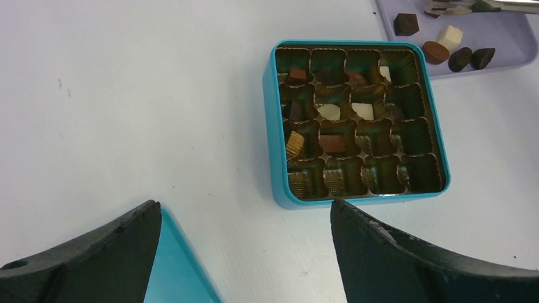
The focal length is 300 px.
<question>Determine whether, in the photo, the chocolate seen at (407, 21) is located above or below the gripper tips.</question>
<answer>Above</answer>
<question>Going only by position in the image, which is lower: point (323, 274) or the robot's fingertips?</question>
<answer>Point (323, 274)</answer>
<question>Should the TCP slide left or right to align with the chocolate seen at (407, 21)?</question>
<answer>Right</answer>
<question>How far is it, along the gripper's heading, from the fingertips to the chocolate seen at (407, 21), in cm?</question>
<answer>32.7 cm</answer>
